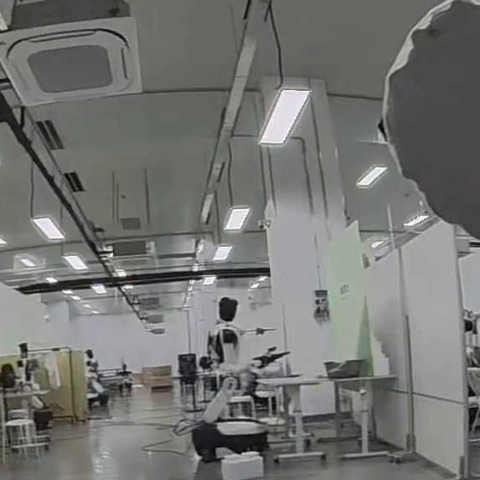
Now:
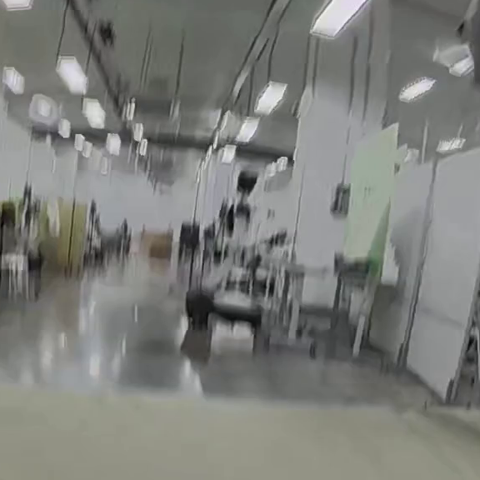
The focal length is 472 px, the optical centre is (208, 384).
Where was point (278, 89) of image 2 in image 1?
[243, 206]
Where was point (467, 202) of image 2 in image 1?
[437, 278]
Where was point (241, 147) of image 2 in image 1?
[219, 269]
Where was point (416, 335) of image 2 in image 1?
[419, 420]
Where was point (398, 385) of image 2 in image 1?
[412, 474]
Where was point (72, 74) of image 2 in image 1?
[49, 225]
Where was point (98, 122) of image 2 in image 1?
[81, 268]
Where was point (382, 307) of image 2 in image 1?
[381, 400]
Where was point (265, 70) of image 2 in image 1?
[227, 190]
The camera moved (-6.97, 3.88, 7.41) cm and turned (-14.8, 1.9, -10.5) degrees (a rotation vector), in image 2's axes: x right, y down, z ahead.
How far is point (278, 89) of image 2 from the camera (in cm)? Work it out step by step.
Same point in image 1: (243, 206)
Lens distortion: too large to triangulate
Estimated depth ≈ 640.7 cm
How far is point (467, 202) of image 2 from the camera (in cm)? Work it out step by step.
Same point in image 1: (437, 278)
Lens distortion: too large to triangulate
Estimated depth ≈ 273.3 cm
